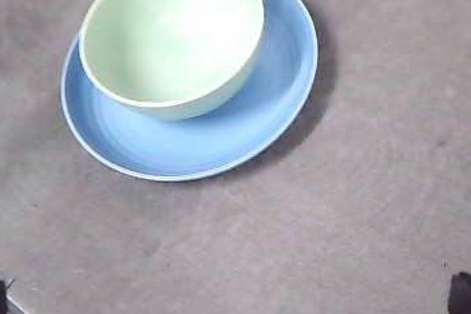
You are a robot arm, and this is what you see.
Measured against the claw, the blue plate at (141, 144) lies left.
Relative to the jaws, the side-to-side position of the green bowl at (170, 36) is 1.8 inches left.
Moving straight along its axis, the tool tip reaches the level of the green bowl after 14.7 inches.
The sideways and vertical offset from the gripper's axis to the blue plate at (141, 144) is 2.6 inches left and 3.5 inches down.
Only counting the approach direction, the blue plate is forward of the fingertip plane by 12.5 inches.
